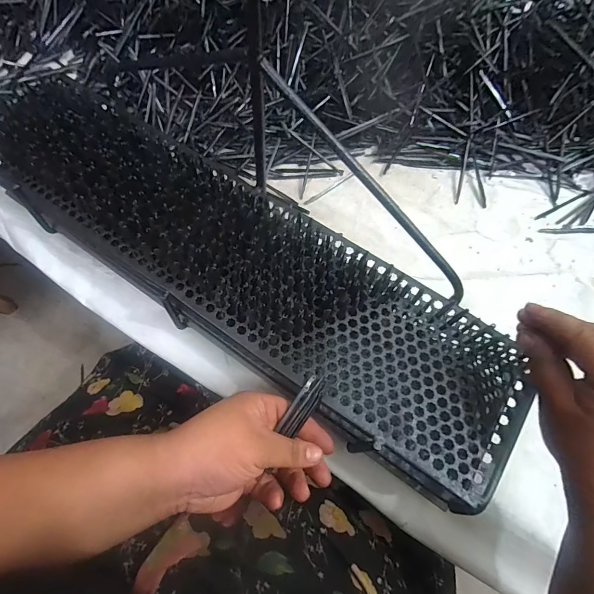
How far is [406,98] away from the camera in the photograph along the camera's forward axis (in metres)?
0.48

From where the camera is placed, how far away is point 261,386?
0.37m

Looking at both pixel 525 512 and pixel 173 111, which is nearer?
pixel 525 512

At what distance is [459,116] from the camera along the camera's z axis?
0.51 m

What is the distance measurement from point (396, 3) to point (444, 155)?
0.19 meters

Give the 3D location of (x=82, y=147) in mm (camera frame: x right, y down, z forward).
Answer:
(-216, -148, 361)

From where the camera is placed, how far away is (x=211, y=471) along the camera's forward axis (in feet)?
0.76

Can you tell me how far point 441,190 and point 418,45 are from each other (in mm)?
174

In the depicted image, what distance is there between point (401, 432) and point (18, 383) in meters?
0.94

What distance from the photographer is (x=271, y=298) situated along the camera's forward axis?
32.3cm

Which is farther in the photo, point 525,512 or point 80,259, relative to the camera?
point 80,259

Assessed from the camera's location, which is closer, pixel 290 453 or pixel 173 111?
pixel 290 453

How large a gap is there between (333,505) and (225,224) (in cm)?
28.8

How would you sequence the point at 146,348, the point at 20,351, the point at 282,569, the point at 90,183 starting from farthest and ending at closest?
the point at 20,351
the point at 146,348
the point at 90,183
the point at 282,569

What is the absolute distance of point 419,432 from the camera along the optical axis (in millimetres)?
286

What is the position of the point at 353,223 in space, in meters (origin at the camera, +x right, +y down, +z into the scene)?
(0.069, -0.089, 0.466)

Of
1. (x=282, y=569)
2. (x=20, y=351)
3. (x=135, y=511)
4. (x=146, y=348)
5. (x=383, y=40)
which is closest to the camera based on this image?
(x=135, y=511)

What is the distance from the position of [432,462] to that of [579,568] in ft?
0.34

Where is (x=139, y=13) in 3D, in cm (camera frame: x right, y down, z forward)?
(-20.6, -36.4, 48.5)

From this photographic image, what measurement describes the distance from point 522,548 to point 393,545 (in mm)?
121

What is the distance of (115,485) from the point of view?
223 millimetres

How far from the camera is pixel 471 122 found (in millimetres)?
508

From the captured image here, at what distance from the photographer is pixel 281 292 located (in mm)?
325
